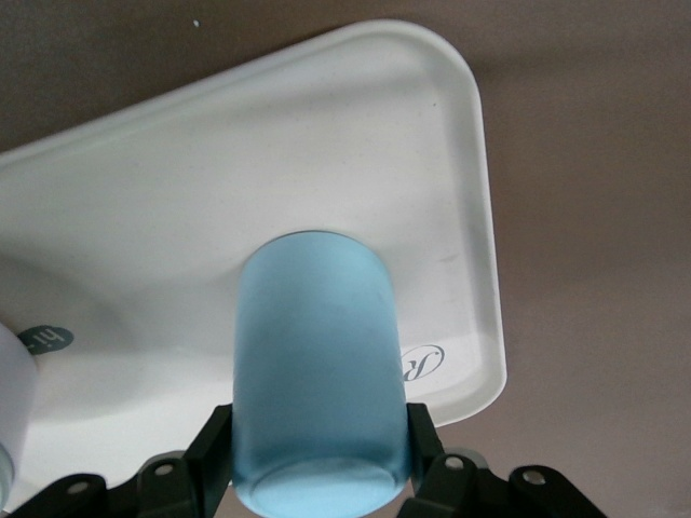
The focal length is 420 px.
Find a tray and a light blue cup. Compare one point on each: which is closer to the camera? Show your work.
Tray: pixel (135, 213), depth ~ 15.5 cm
Light blue cup: pixel (320, 418), depth ~ 11.4 cm
Compare the depths: 11.4 < 15.5
Closer: light blue cup
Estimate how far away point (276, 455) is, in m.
0.11
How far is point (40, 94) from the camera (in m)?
0.13
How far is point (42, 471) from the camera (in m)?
0.25
